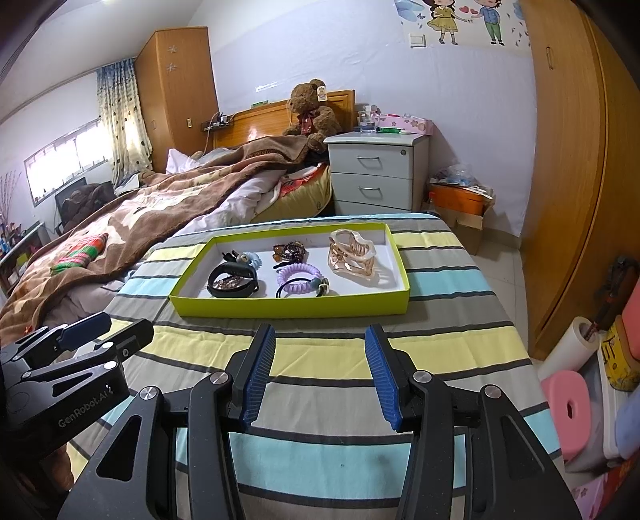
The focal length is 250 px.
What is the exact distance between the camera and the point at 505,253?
3.524ft

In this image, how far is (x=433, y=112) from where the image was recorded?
3.367 feet

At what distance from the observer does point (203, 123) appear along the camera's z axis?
1796 mm

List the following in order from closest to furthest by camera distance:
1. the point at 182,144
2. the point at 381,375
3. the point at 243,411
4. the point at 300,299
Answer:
the point at 243,411 < the point at 381,375 < the point at 300,299 < the point at 182,144

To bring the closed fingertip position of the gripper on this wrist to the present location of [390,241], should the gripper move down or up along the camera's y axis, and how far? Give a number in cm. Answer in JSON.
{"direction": "up", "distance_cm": 7.3}

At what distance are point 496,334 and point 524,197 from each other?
1290mm

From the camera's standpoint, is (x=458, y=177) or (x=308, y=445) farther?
(x=458, y=177)

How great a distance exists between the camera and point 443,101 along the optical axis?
0.961m

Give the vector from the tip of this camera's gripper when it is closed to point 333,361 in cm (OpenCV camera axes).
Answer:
(1.3, 4.6, 7.9)

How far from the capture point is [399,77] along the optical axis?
101.6 centimetres

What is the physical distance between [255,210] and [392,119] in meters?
0.829

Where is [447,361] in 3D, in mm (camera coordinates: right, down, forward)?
(115, 83, 188)

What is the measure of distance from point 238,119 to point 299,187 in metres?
1.256

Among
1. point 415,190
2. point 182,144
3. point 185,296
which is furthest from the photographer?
point 182,144

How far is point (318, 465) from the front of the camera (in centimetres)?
13.3

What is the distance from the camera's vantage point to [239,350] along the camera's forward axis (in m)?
0.228

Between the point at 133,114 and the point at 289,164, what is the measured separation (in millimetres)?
2232

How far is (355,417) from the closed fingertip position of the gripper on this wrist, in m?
0.089

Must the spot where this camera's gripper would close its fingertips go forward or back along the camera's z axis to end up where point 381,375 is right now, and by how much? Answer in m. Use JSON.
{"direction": "back", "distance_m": 0.042}

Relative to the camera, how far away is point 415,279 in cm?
28.4

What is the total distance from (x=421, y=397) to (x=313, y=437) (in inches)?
4.87

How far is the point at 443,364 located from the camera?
0.186 m

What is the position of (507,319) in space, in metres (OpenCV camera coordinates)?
(0.206, 0.056, 0.206)

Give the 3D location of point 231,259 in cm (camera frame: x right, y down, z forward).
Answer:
(-12.2, -1.3, 33.1)

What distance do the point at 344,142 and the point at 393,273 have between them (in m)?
0.835

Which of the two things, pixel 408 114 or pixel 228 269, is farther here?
pixel 408 114

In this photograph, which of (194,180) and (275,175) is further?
(194,180)
